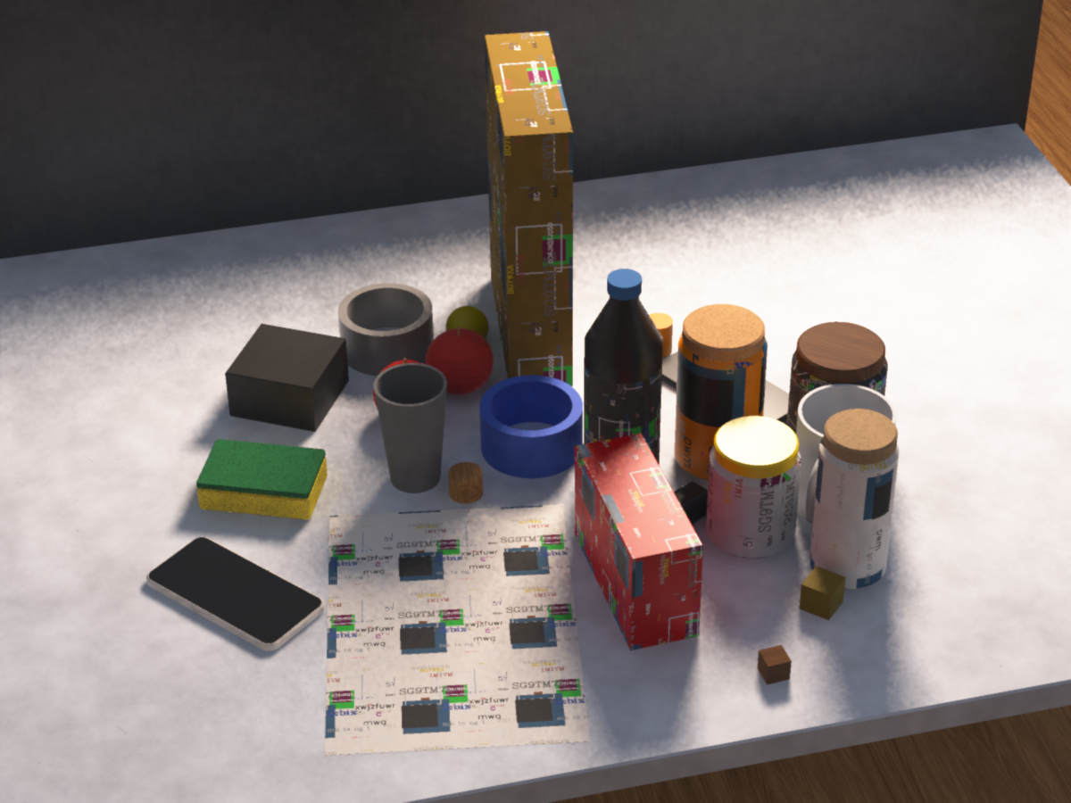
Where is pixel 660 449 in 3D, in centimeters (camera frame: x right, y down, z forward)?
(11.7, 4.5, 202.0)

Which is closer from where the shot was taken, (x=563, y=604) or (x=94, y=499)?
(x=563, y=604)

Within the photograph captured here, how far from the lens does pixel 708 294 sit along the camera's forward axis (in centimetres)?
222.7

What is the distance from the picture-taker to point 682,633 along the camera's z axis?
71.11 inches

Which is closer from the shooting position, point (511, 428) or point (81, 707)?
point (81, 707)

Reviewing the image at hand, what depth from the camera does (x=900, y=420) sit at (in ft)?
6.73

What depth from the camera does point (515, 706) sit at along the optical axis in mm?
1750

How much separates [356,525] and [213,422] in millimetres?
213

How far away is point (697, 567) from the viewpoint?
1.77 m

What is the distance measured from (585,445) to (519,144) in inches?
11.15

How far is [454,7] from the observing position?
2249 millimetres

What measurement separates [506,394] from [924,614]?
44.6 cm

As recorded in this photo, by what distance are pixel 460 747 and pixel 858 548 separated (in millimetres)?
380

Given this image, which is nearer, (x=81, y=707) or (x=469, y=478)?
(x=81, y=707)

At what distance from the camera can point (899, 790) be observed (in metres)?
2.54

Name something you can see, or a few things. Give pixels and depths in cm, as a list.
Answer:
- bottle [623,367]: 187.3 cm

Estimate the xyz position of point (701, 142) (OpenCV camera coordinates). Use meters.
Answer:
(0.185, -0.290, 2.418)

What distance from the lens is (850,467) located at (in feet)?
5.84
